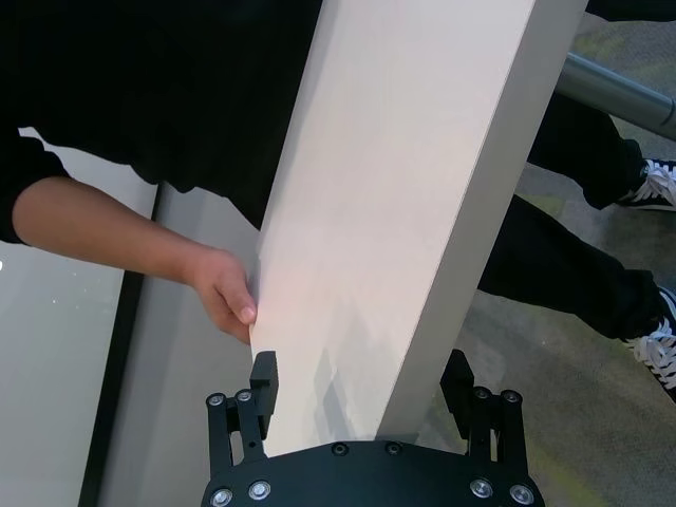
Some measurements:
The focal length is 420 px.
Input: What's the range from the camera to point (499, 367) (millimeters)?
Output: about 1166 mm
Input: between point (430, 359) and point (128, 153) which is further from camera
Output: point (128, 153)
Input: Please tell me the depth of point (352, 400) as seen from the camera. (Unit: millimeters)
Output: about 147 mm
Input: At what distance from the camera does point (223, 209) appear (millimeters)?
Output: about 1242 mm
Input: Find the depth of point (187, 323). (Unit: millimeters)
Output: about 1297 mm
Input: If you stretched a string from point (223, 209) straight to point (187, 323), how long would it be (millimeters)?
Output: about 378 mm
